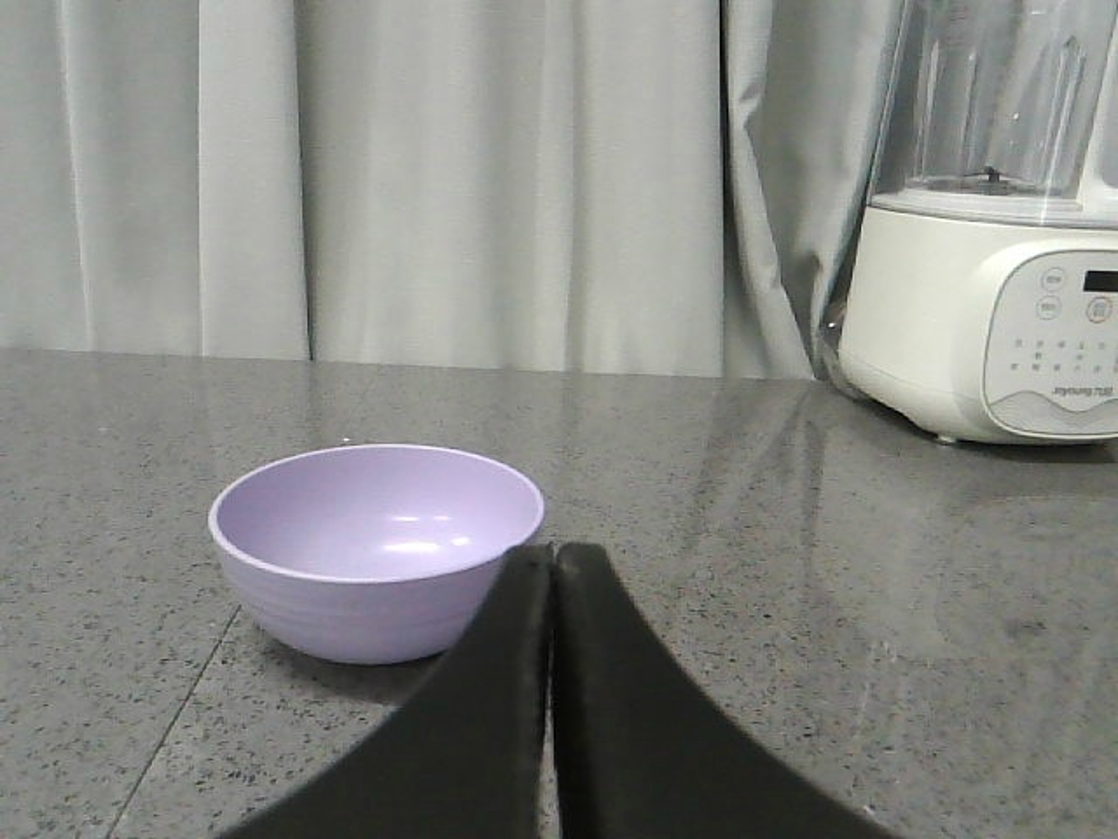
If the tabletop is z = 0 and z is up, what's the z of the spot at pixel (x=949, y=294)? It's 11.5 cm up.
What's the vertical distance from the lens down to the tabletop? The camera is at 20.9 cm.
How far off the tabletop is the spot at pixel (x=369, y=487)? It's 4.4 cm up.
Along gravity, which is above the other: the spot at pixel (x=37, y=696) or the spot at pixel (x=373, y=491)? It's the spot at pixel (x=373, y=491).
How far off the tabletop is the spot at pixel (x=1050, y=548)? It's 0.0 cm up.
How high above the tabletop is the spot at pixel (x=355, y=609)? Its height is 4.7 cm.
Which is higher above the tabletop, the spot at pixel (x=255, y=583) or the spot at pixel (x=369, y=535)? It's the spot at pixel (x=255, y=583).
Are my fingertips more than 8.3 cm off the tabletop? yes
